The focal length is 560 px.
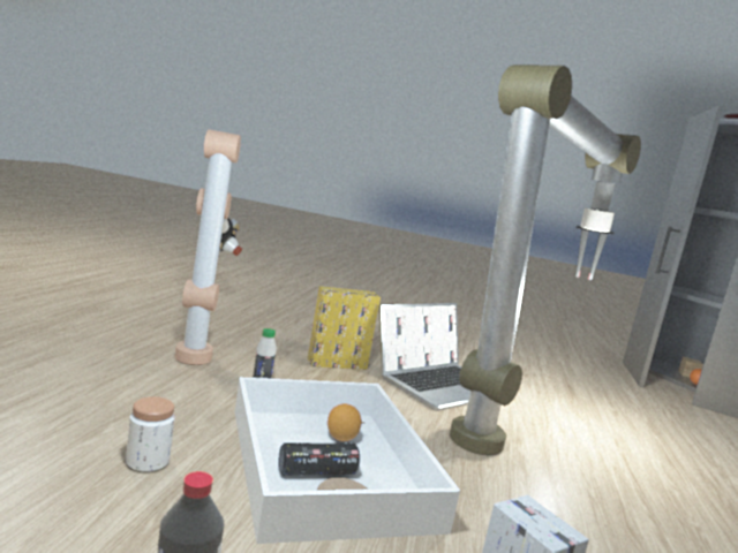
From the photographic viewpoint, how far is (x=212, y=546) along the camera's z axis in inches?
23.19

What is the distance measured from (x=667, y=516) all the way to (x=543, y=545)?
1.879ft

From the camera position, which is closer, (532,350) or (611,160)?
(611,160)

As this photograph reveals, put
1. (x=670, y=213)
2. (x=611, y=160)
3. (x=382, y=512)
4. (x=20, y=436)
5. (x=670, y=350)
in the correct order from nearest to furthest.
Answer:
(x=382, y=512) → (x=20, y=436) → (x=611, y=160) → (x=670, y=213) → (x=670, y=350)

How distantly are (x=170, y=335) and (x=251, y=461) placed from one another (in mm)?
728

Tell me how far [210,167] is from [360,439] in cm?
70.4

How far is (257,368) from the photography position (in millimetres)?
1263

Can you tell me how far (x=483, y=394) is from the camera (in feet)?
3.761

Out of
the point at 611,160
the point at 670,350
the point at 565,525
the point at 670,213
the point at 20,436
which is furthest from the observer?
the point at 670,350

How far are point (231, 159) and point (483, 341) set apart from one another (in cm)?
70.9

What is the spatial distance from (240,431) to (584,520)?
0.632 metres

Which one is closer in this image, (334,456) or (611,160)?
(334,456)

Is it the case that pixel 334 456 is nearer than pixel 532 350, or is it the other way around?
pixel 334 456

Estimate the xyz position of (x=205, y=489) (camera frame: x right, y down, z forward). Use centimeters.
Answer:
(-17.1, 22.3, 58.5)

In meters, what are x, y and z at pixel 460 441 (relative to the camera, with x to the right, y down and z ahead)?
(0.190, 0.343, 1.156)

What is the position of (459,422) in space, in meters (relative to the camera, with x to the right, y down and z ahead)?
(0.195, 0.313, 1.199)

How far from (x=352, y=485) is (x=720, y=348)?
4.271 feet

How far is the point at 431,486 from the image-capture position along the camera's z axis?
3.032ft

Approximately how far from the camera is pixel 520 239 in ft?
3.444

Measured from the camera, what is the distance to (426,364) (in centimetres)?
156.7

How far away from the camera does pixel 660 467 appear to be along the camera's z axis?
123.8 cm

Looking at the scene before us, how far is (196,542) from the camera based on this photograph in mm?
575

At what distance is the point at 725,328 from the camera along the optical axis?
1.650 m
